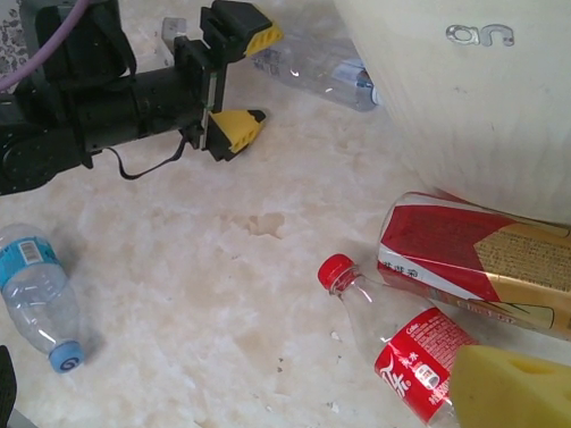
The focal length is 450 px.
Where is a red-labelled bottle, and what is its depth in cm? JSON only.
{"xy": [409, 342], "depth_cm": 28.0}
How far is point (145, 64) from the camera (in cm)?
67.6
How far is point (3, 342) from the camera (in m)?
0.56
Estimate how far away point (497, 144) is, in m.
0.23
